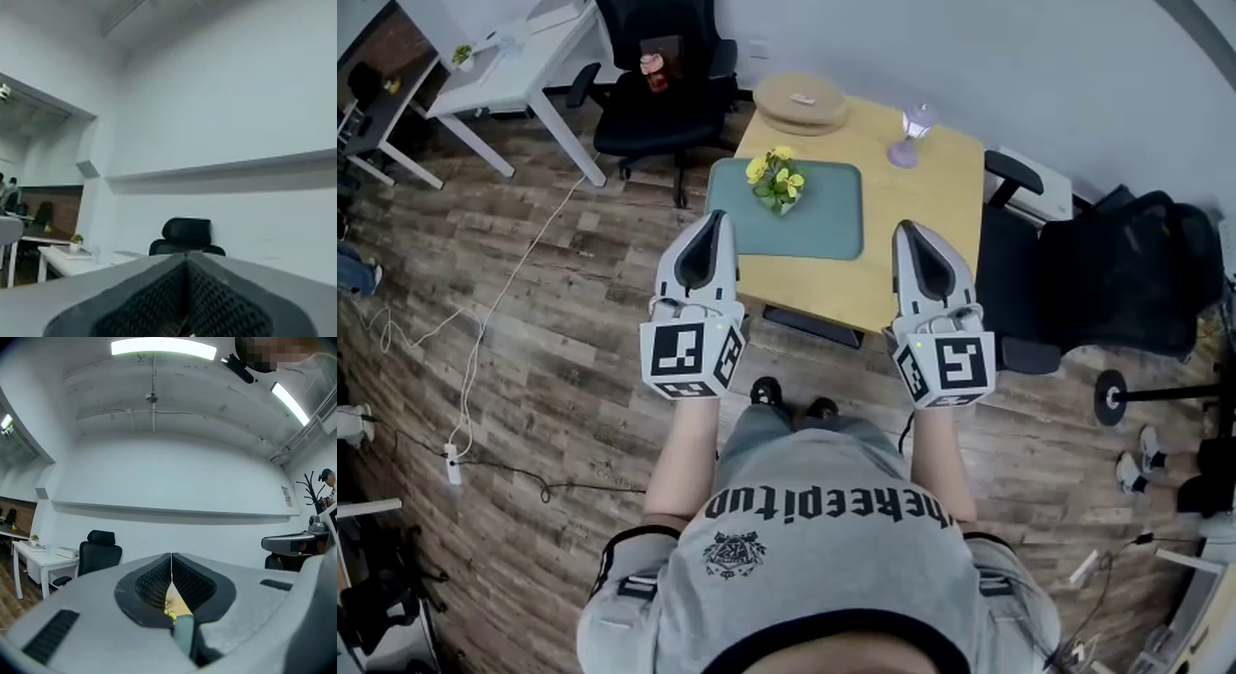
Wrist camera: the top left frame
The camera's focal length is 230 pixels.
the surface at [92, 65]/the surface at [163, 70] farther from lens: the surface at [92, 65]
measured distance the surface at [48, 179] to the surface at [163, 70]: 10.8ft
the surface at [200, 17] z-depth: 6.2ft
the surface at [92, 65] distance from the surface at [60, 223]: 8.3ft
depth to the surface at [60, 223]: 11.8ft
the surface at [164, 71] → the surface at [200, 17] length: 2.1ft
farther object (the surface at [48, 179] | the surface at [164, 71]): the surface at [48, 179]
